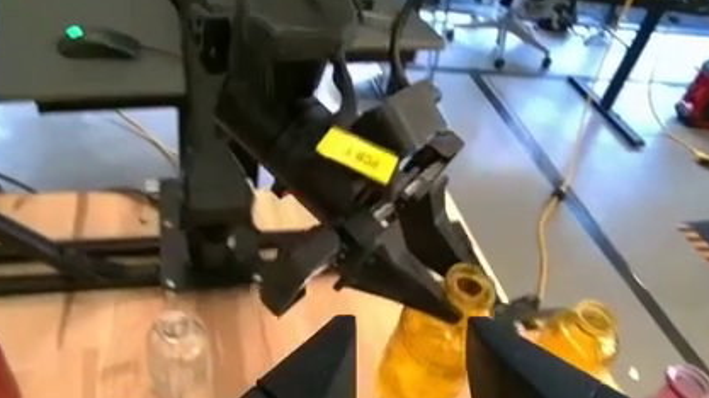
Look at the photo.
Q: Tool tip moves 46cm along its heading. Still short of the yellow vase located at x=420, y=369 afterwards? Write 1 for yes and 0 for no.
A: 0
